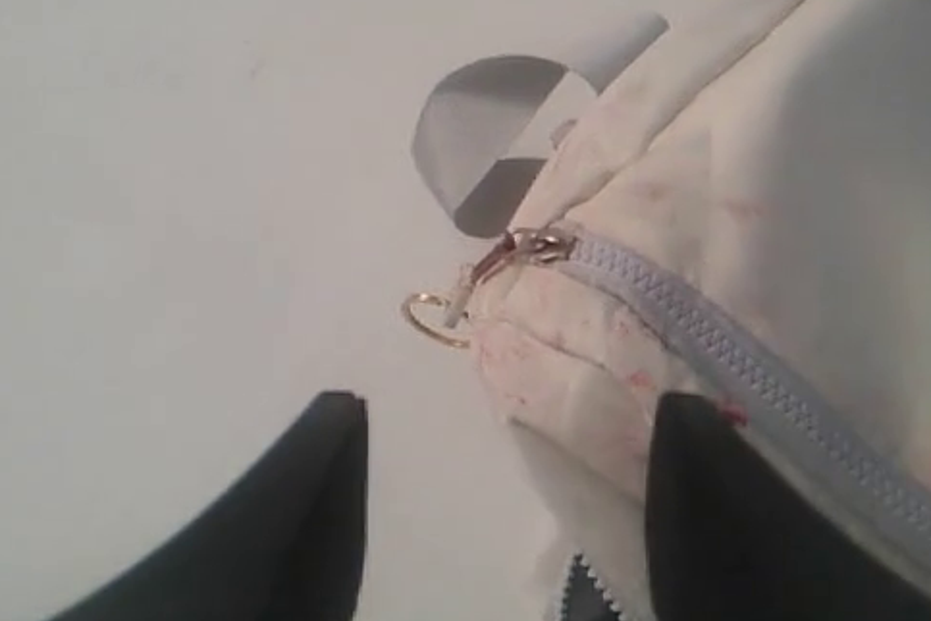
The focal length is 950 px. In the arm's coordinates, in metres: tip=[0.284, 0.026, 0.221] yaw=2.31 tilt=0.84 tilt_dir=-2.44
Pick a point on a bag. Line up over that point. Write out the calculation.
Bag: at (891, 164)
Spot straight below the gripper: (481, 610)
Gap right in the picture ≈ 0.117 m
Gap up in the picture ≈ 0.112 m
Picture right, in the arm's axes = (cos(yaw), sin(yaw)) = (cos(2.31), sin(2.31)) = (-0.674, 0.739)
Picture up, in the arm's axes = (-sin(yaw), cos(yaw)) = (-0.739, -0.674)
Move = gap right × picture right + gap up × picture up = 0.117 × (-0.674, 0.739) + 0.112 × (-0.739, -0.674) = (-0.162, 0.011) m
Goal = tip + move = (0.284, 0.026) + (-0.162, 0.011) = (0.122, 0.037) m
Distance to move = √((-0.162)² + 0.011²) = 0.162 m
Lined up already (within 0.02 m)? 0.162 ≥ 0.02, so no
